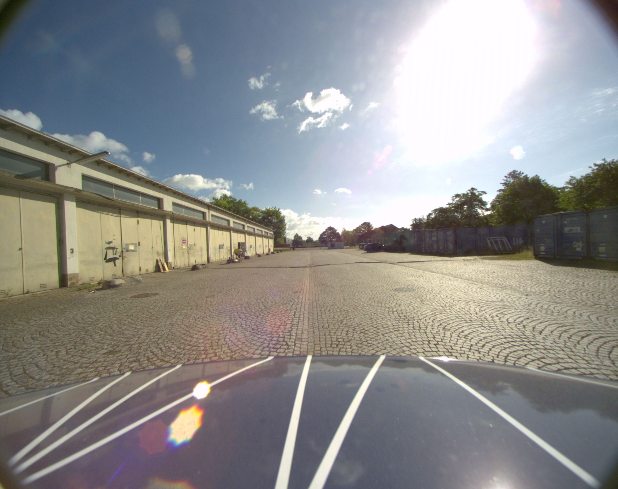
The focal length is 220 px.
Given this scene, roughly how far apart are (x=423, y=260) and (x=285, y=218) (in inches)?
1874

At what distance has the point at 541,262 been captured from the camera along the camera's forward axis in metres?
12.0

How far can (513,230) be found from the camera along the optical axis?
67.0 feet

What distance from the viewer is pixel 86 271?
9.43 meters

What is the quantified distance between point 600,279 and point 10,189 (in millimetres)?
19825

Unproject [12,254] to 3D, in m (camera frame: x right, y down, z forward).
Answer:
(-9.76, 0.24, 7.11)

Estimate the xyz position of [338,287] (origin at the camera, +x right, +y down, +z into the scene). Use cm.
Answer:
(107, 152, 815)

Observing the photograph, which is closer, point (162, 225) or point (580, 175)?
point (162, 225)

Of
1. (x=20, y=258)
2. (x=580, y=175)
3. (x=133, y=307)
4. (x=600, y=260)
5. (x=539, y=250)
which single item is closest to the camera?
(x=133, y=307)

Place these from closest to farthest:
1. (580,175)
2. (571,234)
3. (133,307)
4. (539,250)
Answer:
(133,307) → (571,234) → (539,250) → (580,175)

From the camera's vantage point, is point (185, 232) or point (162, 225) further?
point (185, 232)

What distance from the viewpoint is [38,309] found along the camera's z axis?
20.1 feet

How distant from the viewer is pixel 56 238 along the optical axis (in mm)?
8373

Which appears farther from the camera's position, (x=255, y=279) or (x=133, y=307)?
(x=255, y=279)

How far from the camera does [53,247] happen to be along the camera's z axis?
27.1 feet

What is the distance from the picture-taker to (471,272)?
10.3 m

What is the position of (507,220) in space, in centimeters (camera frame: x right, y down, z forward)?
(3619, -483, 3979)

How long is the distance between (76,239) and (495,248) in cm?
2941

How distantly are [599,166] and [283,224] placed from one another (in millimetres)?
54403

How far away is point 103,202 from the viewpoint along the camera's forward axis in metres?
9.97

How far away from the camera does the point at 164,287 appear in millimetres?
8964

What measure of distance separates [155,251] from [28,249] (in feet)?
19.8

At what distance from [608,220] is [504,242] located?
11.4m
